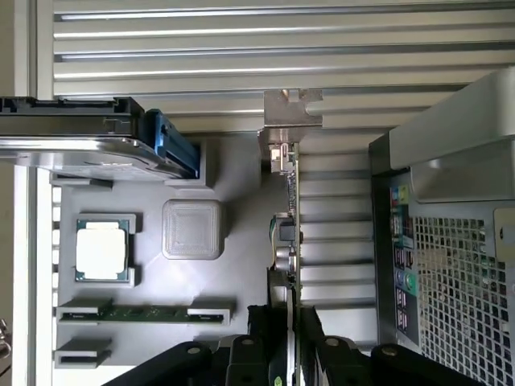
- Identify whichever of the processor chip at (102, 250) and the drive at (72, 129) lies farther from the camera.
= processor chip
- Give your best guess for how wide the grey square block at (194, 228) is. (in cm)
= 2.8
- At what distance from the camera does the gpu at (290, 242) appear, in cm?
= 14.4
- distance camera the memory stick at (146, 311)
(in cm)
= 27.4
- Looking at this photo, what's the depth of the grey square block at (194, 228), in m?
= 0.150
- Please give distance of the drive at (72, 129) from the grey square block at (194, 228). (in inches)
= 2.8
